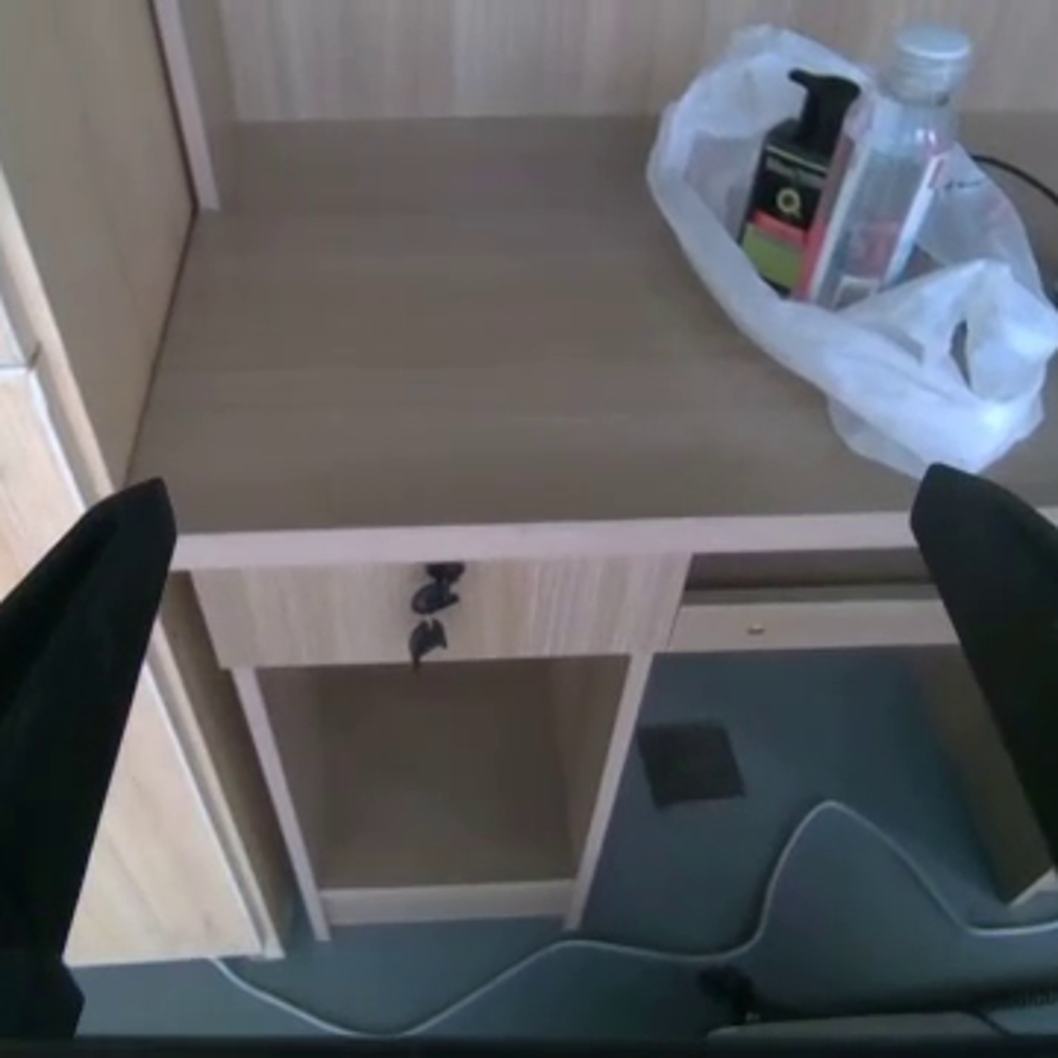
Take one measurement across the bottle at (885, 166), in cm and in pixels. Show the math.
Physical span ≈ 5.2 cm
Opposite edges: (840, 151), (934, 183)
Span in the image = sqrt((934 - 840)^2 + (183 - 151)^2) = 99 px
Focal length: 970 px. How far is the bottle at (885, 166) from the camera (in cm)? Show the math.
Depth = focal length * physical span / span in the image = 970 * 5.2 / 99 = 50.9 cm
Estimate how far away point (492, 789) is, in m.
1.02
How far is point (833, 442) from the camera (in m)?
0.56
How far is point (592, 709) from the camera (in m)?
0.81
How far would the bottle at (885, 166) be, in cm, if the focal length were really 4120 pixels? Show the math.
Depth = focal length * physical span / span in the image = 4120 * 5.2 / 99 = 216.4 cm
